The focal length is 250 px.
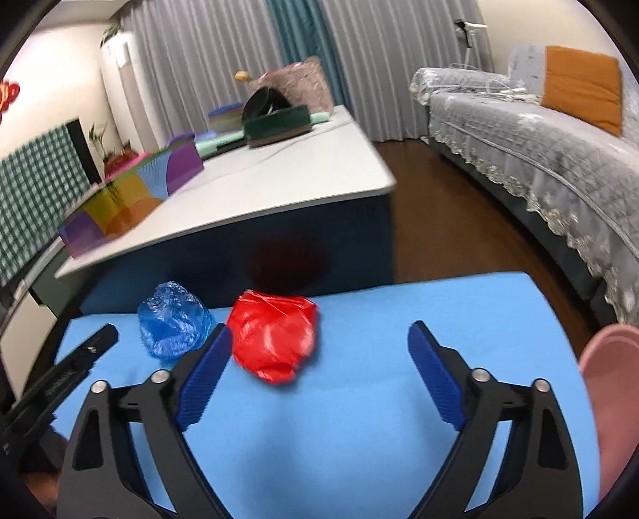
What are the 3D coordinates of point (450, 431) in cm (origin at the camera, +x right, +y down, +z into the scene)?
(8.0, 10.3, 10.8)

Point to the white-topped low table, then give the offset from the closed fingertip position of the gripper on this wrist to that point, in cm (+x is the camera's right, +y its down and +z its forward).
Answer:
[280, 176], offset (-3.9, -11.9, 9.5)

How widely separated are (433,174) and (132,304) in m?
1.31

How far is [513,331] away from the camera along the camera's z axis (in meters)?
0.14

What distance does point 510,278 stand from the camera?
0.594 ft

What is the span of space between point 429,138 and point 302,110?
1252mm

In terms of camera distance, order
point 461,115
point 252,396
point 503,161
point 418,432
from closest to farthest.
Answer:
point 418,432, point 252,396, point 503,161, point 461,115

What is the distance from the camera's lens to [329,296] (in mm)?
214

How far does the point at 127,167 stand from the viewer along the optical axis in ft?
0.85

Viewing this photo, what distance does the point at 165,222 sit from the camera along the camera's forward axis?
8.51 inches

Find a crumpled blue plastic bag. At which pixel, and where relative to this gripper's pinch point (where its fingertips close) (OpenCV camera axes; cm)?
(174, 323), offset (-13.8, 2.1, 6.8)

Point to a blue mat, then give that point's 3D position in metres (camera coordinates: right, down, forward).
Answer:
(399, 319), at (0.063, 0.045, 0.182)

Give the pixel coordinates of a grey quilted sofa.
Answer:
(539, 140)

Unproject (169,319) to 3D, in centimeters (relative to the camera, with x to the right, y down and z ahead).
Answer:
(-14.4, 5.5, 19.9)

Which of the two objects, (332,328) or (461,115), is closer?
(332,328)

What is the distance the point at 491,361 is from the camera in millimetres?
132

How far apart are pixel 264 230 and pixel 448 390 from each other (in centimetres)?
15.5

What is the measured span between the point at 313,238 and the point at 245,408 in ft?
0.45

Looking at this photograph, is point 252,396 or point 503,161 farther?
point 503,161

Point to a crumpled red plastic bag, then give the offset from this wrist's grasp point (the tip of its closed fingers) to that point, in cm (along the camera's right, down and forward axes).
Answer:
(276, 339), offset (-3.2, 1.8, 3.6)

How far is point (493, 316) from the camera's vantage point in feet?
0.52

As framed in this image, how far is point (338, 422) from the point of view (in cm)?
13.3
